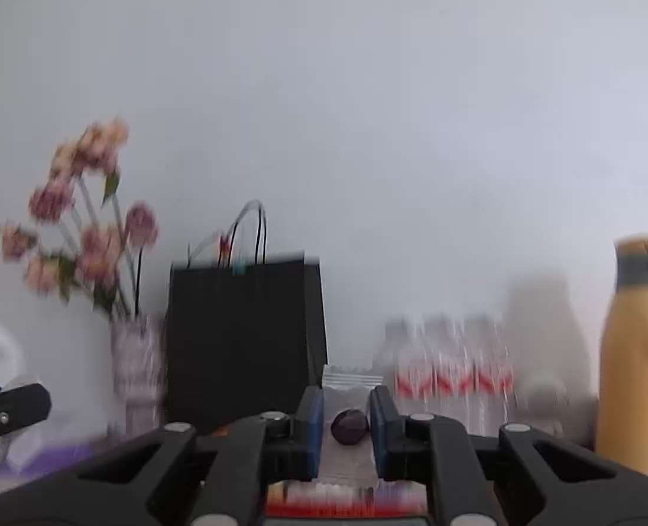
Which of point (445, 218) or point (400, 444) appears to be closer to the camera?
point (400, 444)

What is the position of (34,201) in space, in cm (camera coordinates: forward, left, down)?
(69.2, 54.3, -12.3)

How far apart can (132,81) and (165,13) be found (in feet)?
0.643

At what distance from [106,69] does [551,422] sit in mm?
1231

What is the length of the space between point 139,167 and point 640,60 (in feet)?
3.497

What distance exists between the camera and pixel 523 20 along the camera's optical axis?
706mm

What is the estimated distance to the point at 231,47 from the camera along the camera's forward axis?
2.809 feet

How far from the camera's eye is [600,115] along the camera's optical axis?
657mm

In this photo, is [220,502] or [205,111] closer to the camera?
[220,502]

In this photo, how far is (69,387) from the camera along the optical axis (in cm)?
88.9

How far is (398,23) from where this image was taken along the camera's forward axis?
76.9 centimetres

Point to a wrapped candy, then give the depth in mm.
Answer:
(349, 425), 127 mm

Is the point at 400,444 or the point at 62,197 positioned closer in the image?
the point at 400,444

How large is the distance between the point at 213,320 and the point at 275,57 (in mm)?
534

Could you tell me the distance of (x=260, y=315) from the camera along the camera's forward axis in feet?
2.178

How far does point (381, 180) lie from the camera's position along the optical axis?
29.43 inches

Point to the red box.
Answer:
(344, 503)

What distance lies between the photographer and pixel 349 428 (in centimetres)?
12.7

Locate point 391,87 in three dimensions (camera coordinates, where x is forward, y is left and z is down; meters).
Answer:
(0.759, -0.121, -0.324)
